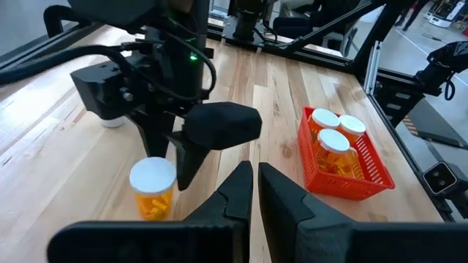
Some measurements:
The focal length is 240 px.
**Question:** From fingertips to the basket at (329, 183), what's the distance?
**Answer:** Approx. 252 mm.

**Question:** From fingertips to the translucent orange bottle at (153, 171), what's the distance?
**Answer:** Approx. 158 mm.

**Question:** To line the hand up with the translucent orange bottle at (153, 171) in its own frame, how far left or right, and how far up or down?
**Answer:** 92 mm to the left and 61 mm down.

